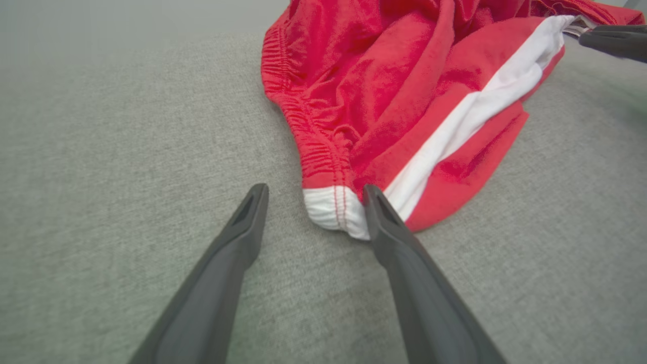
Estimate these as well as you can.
* **3D distance between the gathered elastic waistband at x=303, y=136 and point x=499, y=145:** 110 mm
* **nearer to lens (point x=97, y=43 / the gathered elastic waistband at x=303, y=136):** the gathered elastic waistband at x=303, y=136
* **point x=51, y=66/point x=464, y=131 farther from lens:** point x=51, y=66
* **range point x=51, y=66 to point x=363, y=62:** 284 mm
* **distance from camera to point x=340, y=156:** 113 mm
* **point x=499, y=145 depth:** 138 mm
